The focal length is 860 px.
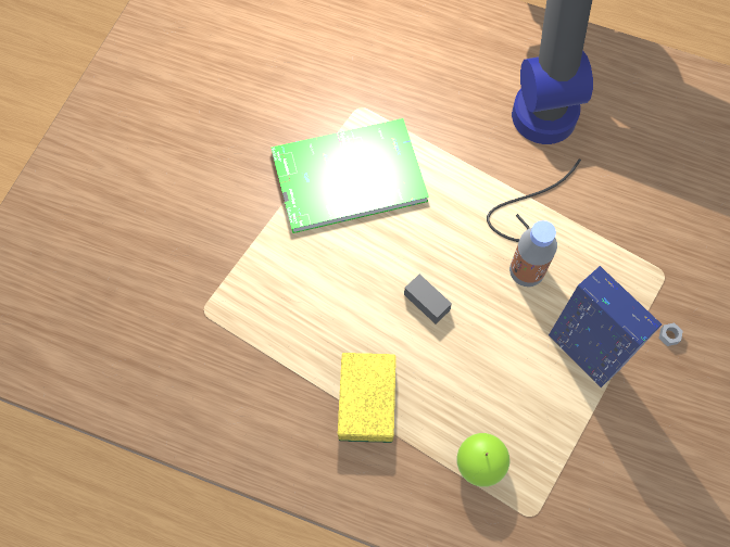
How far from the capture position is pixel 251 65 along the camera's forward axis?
129.8cm

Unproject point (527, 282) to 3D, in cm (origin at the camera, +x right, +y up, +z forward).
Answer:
(21.8, -1.2, 114.0)

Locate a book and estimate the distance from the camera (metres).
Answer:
[349, 175], 1.204 metres

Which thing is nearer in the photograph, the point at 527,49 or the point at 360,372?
the point at 360,372

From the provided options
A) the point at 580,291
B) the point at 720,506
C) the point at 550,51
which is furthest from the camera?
the point at 550,51

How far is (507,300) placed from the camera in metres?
1.146

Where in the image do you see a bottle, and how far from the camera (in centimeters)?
(533, 254), 106.9 centimeters

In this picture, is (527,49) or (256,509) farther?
(256,509)

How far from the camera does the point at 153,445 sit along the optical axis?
1.075 m

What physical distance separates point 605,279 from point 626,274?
21.2 centimetres

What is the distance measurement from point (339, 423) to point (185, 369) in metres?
0.220

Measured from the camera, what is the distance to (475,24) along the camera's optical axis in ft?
4.353

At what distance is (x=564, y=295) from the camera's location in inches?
45.18

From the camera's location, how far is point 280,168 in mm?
1209

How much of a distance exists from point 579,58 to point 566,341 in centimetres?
37.4

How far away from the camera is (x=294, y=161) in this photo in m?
1.214

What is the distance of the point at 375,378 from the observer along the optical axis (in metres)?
1.069

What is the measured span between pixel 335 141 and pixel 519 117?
10.52 inches

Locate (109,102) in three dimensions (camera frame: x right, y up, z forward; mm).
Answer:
(-376, 252, 1273)

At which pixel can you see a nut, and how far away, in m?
(668, 340), 1.109 m
